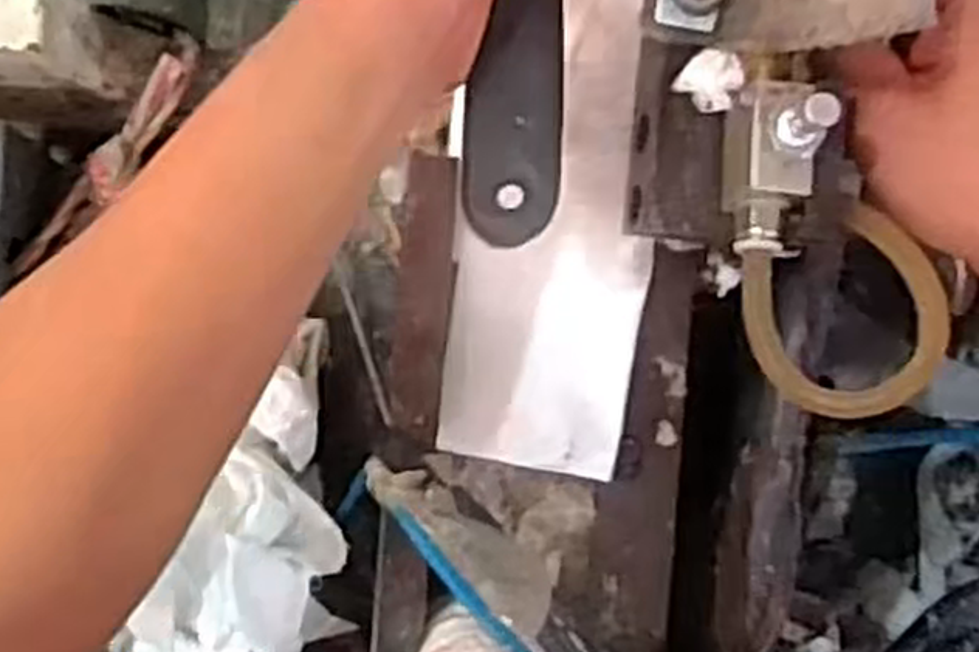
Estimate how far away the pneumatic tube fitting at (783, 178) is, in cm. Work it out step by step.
Opposite edges: (801, 82), (737, 252)
Actual size ≈ 5.6 cm
Size in pixels = √((801 - 737)² + (252 - 82)²) = 182 px
Focal length ≈ 1170 px
Depth = focal length × actual size / size in pixels = 1170 × 5.6 / 182 = 36.0 cm
